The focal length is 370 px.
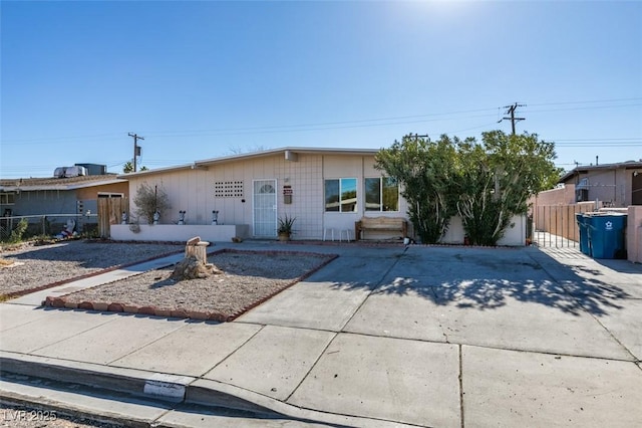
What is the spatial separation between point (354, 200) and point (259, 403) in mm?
10721

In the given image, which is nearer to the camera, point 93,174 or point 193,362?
point 193,362

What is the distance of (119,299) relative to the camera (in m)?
6.27

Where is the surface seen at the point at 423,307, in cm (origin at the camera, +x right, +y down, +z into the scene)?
(153, 139, 556)

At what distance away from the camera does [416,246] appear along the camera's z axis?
453 inches

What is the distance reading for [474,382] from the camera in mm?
3402

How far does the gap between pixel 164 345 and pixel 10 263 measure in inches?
342

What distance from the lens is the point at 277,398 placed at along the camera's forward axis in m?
3.28

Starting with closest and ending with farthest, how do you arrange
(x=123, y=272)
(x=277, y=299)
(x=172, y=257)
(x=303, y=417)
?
(x=303, y=417) < (x=277, y=299) < (x=123, y=272) < (x=172, y=257)

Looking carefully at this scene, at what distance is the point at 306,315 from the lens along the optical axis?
539 cm

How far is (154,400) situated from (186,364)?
0.47 meters

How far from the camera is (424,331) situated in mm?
4668

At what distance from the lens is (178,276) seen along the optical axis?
25.5 feet

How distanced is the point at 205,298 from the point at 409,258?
5.31 meters

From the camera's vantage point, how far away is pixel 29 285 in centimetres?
765

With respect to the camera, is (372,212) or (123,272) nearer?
(123,272)

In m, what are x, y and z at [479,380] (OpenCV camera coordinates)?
(1.46, 1.52, 3.44)

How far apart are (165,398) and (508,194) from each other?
1068cm

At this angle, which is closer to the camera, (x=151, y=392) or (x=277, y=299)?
(x=151, y=392)

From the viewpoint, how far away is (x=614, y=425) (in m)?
2.73

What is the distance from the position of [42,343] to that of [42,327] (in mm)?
731

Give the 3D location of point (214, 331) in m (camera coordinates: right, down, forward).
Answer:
(-1.39, 1.52, 4.87)

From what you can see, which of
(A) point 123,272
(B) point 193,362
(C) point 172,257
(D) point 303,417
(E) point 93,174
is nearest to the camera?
(D) point 303,417
